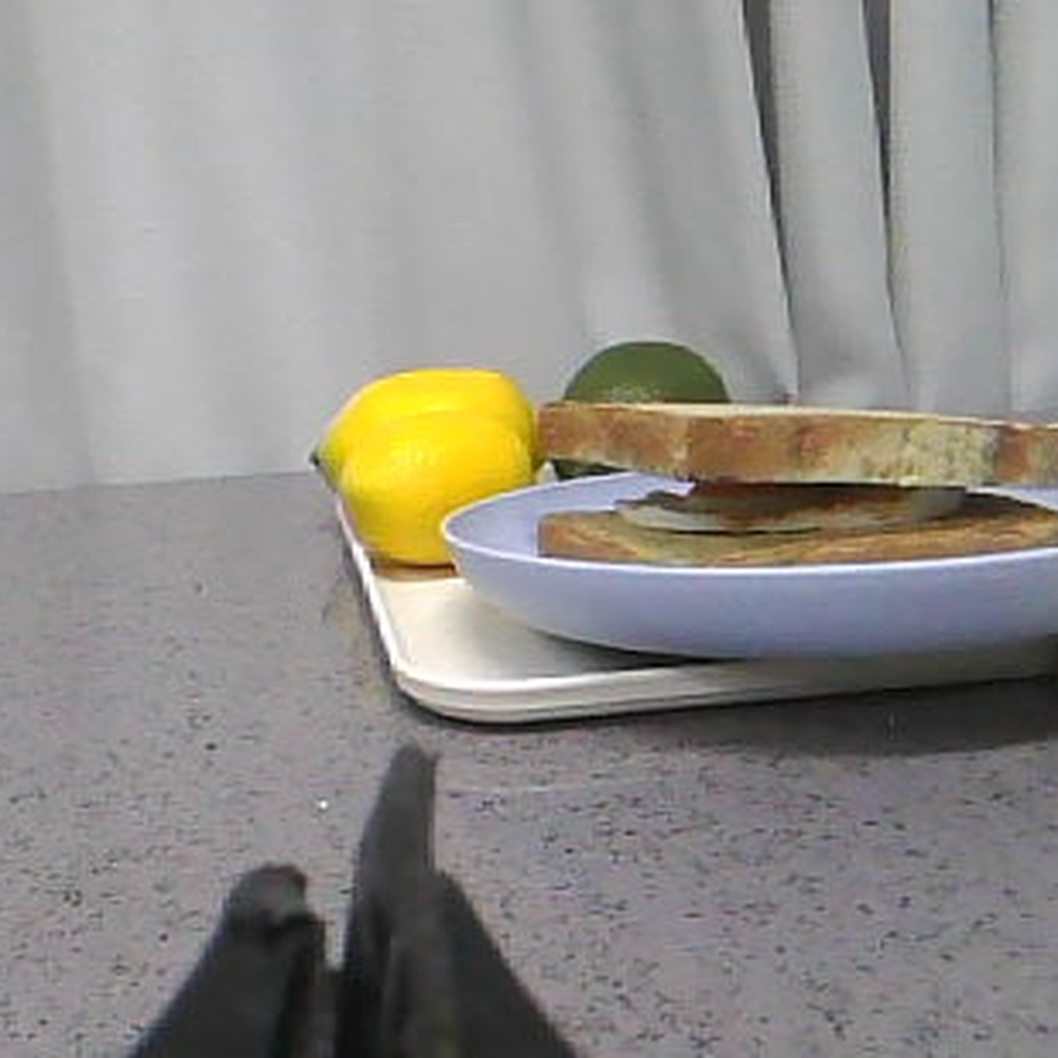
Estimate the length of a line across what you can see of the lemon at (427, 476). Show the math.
Real span: about 6.3 cm
Opposite edges: (363, 541), (487, 418)
Span in the image = sqrt((487 - 363)^2 + (541 - 418)^2) = 175 px
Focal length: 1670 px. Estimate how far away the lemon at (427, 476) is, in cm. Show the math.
Distance from the camera = focal length * real span / span in the image = 1670 * 6.3 / 175 = 60.1 cm
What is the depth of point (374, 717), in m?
0.47
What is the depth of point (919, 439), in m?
0.47
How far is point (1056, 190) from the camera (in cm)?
80.2
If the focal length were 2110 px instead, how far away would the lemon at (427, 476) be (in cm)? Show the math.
Distance from the camera = focal length * real span / span in the image = 2110 * 6.3 / 175 = 76.0 cm
